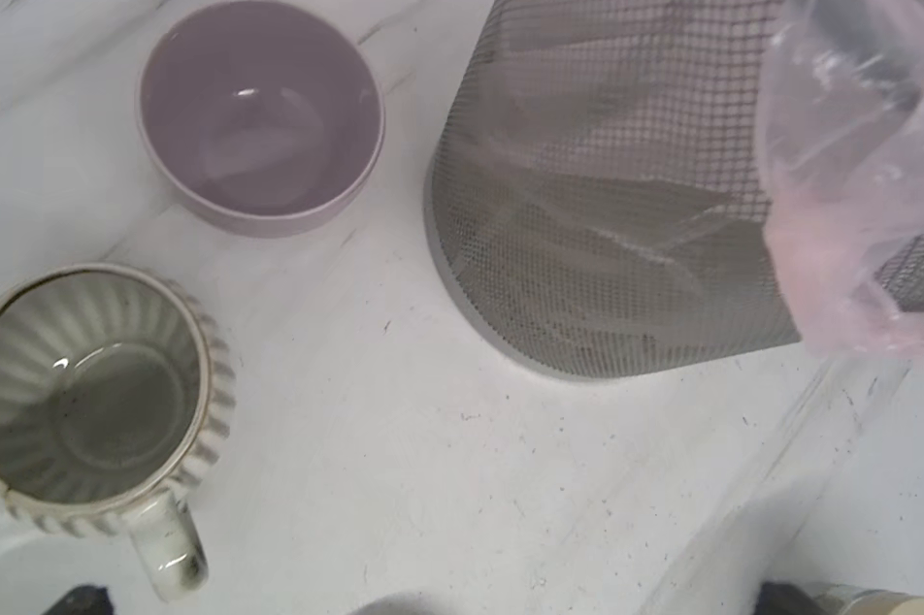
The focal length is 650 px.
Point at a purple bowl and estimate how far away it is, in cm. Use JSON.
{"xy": [259, 90], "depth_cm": 35.1}
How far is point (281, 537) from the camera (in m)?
0.30
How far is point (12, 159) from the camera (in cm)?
32.5
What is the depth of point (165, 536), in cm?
23.3
